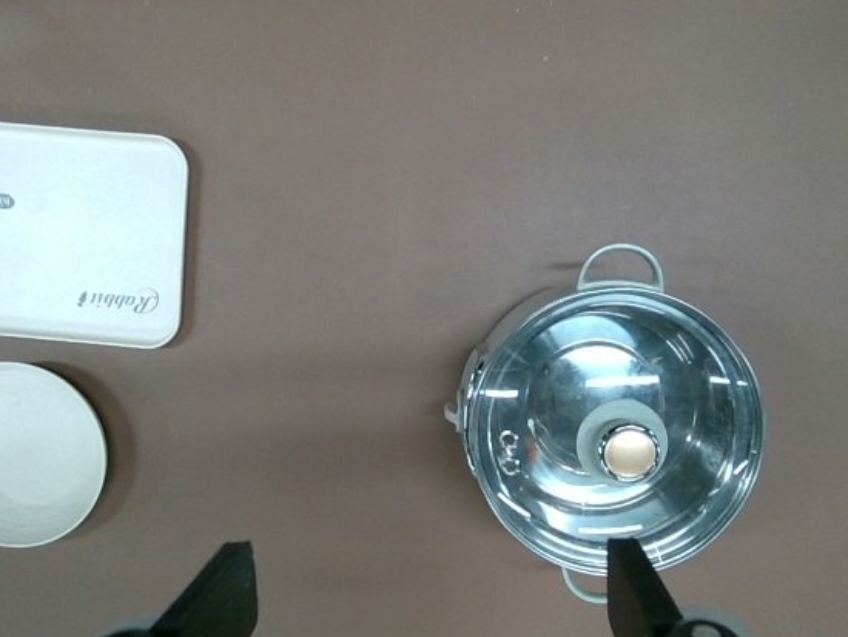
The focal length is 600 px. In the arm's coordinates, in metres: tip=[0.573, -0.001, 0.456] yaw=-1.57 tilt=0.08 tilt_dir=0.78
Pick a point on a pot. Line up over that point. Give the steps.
Pot: pixel (606, 414)
Where the gripper would land: (476, 378)
Error right in the picture ≈ 0.102 m
Error up in the picture ≈ -0.023 m
Picture right, in the arm's axes = (cos(yaw), sin(yaw)) = (cos(-1.57), sin(-1.57)) = (0.001, -1.000)
Picture up, in the arm's axes = (-sin(yaw), cos(yaw)) = (1.000, 0.001)
Move = error right × picture right + error up × picture up = 0.102 × (0.001, -1.000) + (-0.023) × (1.000, 0.001) = (-0.023, -0.102) m
New position = tip + move = (0.573, -0.001) + (-0.023, -0.102) = (0.550, -0.103) m
Distance to move = √((-0.023)² + (-0.102)²) = 0.105 m
Lined up before the move (within 0.02 m)? 0.105 ≥ 0.02, so no
